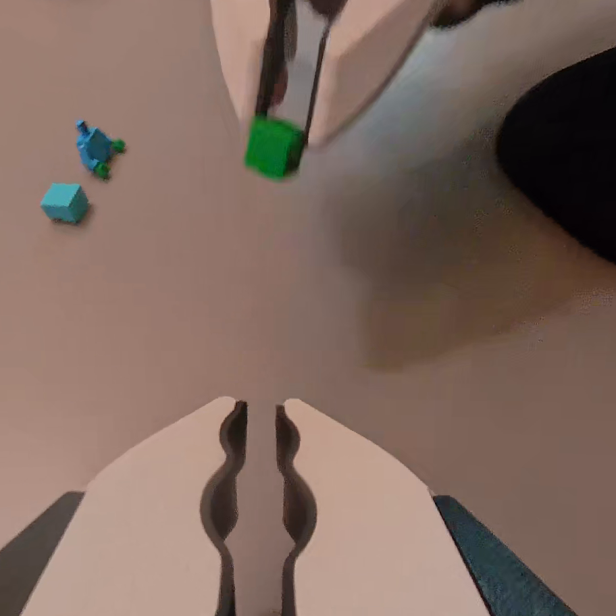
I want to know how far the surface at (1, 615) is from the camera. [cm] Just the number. 6
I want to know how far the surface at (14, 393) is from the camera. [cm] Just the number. 20
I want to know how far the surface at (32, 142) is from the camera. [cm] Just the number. 29
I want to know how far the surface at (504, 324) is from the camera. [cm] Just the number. 22
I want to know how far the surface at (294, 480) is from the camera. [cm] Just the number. 10
